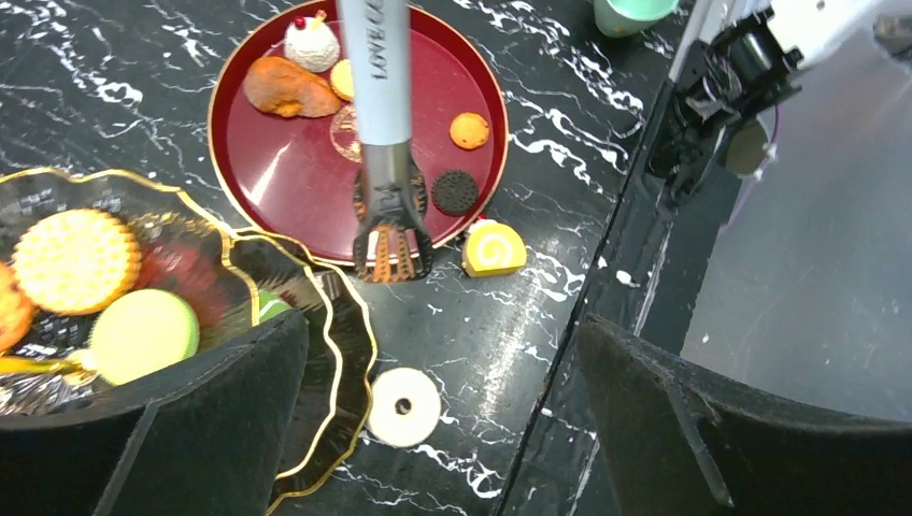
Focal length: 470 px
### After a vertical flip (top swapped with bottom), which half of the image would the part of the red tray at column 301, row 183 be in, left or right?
left

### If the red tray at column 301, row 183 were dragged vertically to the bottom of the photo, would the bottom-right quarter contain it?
no

